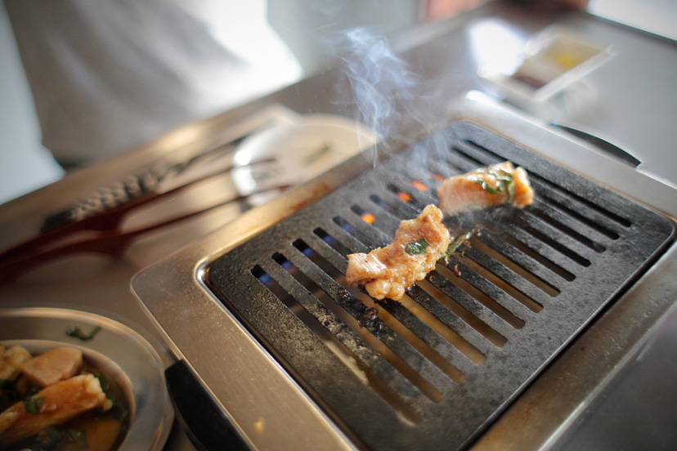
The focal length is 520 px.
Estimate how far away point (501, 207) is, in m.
0.374
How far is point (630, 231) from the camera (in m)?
0.349
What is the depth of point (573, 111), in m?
0.598
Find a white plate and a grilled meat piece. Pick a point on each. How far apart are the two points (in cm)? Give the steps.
White plate: at (298, 152), depth ≈ 55.8 cm
Grilled meat piece: at (401, 256), depth ≈ 33.2 cm
Offset in the image plane ≈ 12.9 cm
Depth offset = 55.8 − 33.2 = 22.6 cm
Distance = √(offset in the image plane² + depth offset²) = √(12.9² + 22.6²) = 26.0 cm
